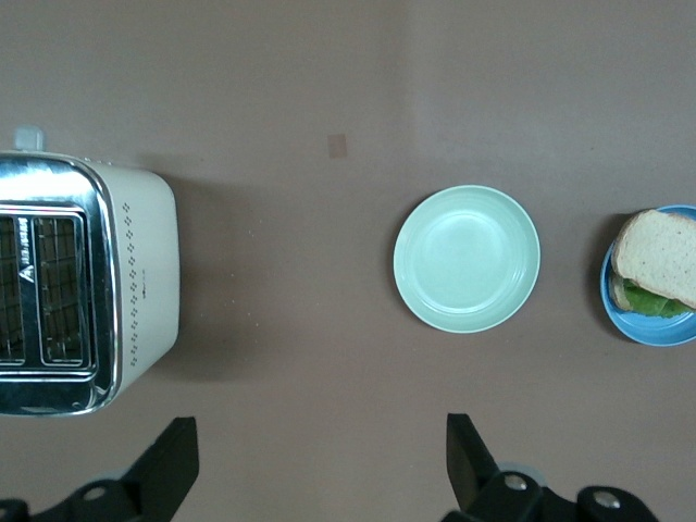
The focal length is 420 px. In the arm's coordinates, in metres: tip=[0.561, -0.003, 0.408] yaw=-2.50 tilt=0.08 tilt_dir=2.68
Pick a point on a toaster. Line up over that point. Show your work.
Toaster: pixel (90, 238)
Where the gripper would land: (333, 263)
Gap right in the picture ~ -0.218 m
Gap up in the picture ~ 0.056 m
Picture right, in the arm's axes = (cos(yaw), sin(yaw)) = (cos(-2.50), sin(-2.50)) = (-0.801, -0.598)
Picture up, in the arm's axes = (-sin(yaw), cos(yaw)) = (0.598, -0.801)
Move = gap right * picture right + gap up * picture up = -0.218 * (-0.801, -0.598) + 0.056 * (0.598, -0.801) = (0.208, 0.086) m
Target = tip + move = (0.561, -0.003) + (0.208, 0.086) = (0.769, 0.083) m
Length of the move = sqrt(0.208**2 + 0.086**2) = 0.225 m
Lined up before the move (within 0.02 m)? 0.225 >= 0.02, so no
